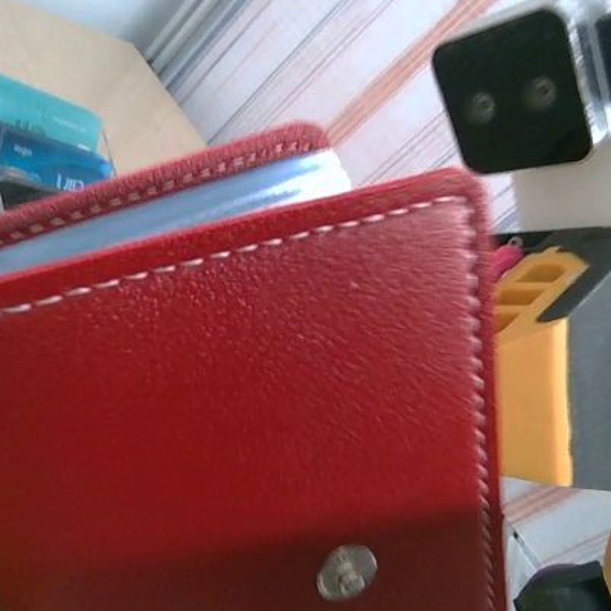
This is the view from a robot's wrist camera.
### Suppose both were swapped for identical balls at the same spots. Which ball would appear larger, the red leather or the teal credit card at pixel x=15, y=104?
the red leather

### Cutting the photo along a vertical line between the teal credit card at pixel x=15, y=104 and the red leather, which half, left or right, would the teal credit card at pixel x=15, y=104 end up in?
left

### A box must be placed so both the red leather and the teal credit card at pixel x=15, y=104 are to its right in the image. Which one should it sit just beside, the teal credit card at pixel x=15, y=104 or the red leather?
the teal credit card

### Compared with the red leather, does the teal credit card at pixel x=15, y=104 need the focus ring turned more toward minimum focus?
no

